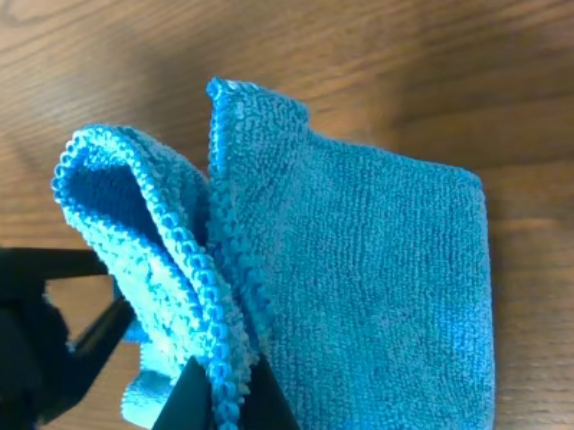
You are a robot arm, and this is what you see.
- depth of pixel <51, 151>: 0.323 m
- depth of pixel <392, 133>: 0.212 m
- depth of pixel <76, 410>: 0.279 m
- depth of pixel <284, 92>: 0.239 m
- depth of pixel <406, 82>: 0.212 m
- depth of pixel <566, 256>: 0.179 m
